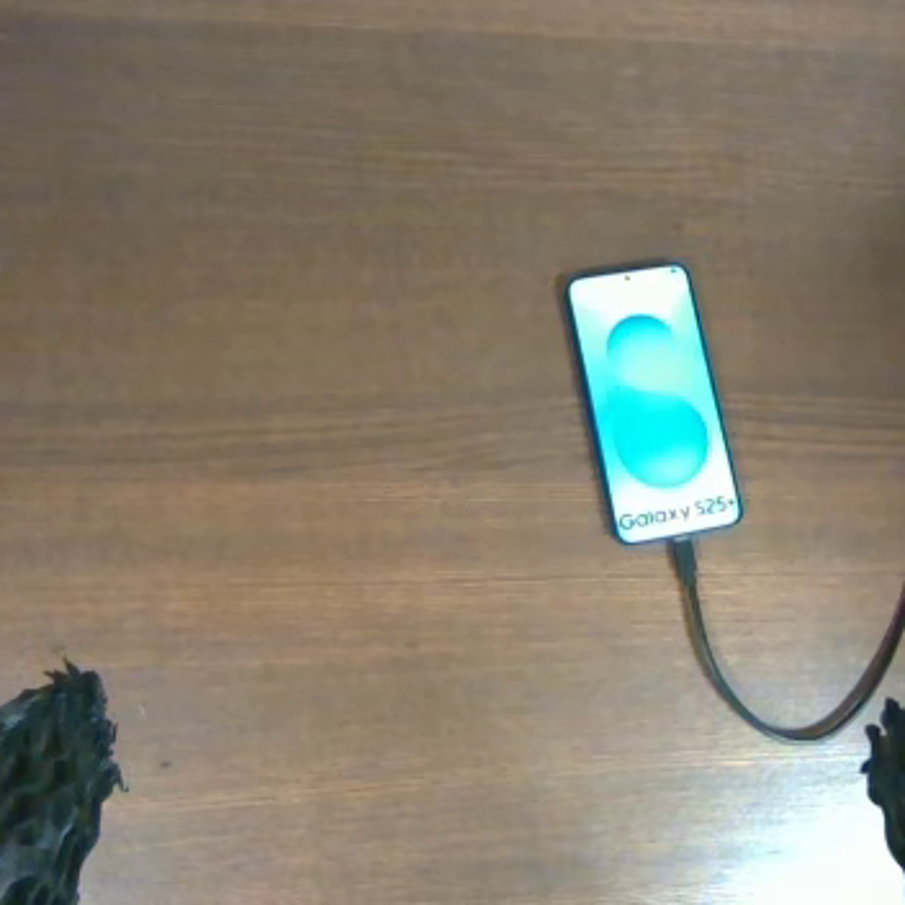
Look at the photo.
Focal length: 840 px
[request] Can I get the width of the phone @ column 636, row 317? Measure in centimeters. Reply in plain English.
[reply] The true width of the phone @ column 636, row 317 is 7.7 cm.
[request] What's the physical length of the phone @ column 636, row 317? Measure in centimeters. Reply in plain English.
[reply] The physical length of the phone @ column 636, row 317 comes to roughly 16.0 cm.
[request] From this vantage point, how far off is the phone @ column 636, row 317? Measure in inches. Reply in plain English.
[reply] From where the picture was taken, the phone @ column 636, row 317 is about 19.4 in away.
